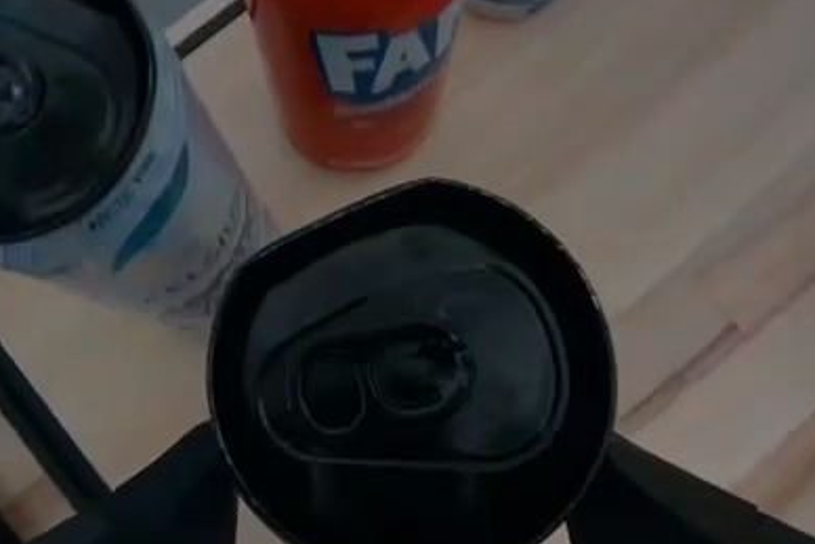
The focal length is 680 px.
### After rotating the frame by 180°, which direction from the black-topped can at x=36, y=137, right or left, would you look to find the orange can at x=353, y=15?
Left.

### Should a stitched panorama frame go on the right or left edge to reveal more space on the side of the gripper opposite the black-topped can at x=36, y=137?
Right.

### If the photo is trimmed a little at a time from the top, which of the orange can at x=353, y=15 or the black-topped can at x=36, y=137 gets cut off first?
The orange can.

